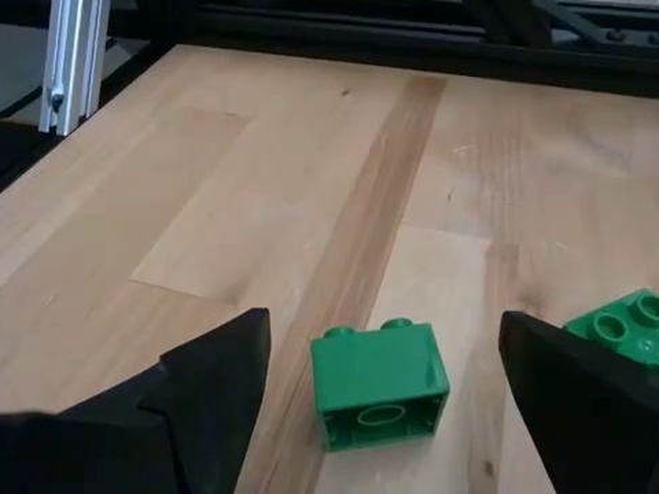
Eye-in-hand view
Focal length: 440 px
From the tips of the fingers, how far is it to the black frame rail near column 459, row 33? (in cm) Leave out the unit. 21.0
